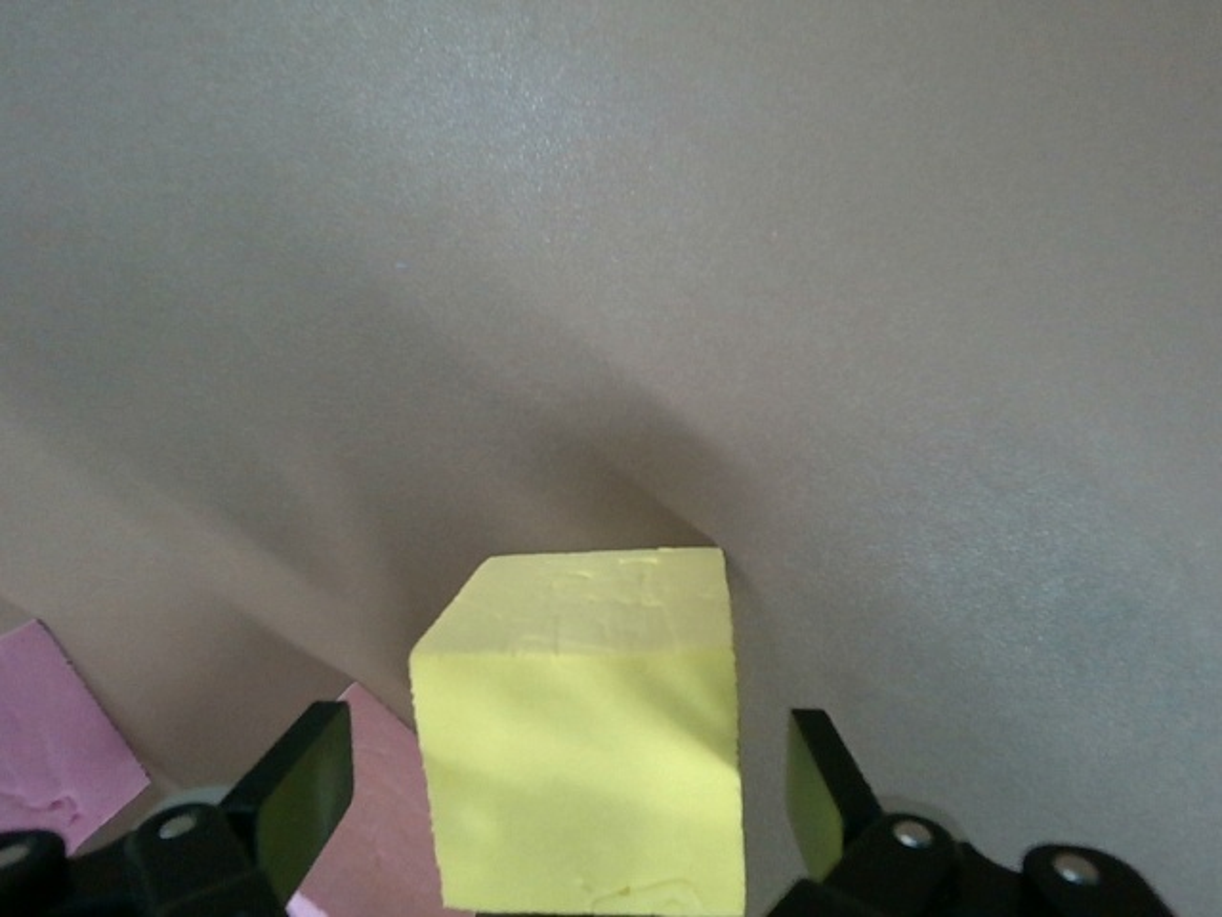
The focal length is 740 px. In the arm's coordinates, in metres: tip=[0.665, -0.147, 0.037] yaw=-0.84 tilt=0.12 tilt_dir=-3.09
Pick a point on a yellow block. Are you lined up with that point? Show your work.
Yellow block: pixel (583, 726)
Spot straight below the gripper: (570, 746)
Offset right in the image ≈ 0.006 m
Offset up in the image ≈ 0.016 m
Image right, in the arm's axes = (cos(yaw), sin(yaw)) = (cos(-0.84), sin(-0.84)) = (0.667, -0.745)
Image up, in the arm's axes = (-sin(yaw), cos(yaw)) = (0.745, 0.667)
Move = offset right × image right + offset up × image up = 0.006 × (0.667, -0.745) + 0.016 × (0.745, 0.667) = (0.016, 0.006) m
Target = tip + move = (0.665, -0.147) + (0.016, 0.006) = (0.681, -0.141) m
Length of the move = √(0.016² + 0.006²) = 0.017 m
Lined up (within 0.02 m)? 0.017 < 0.02, so yes
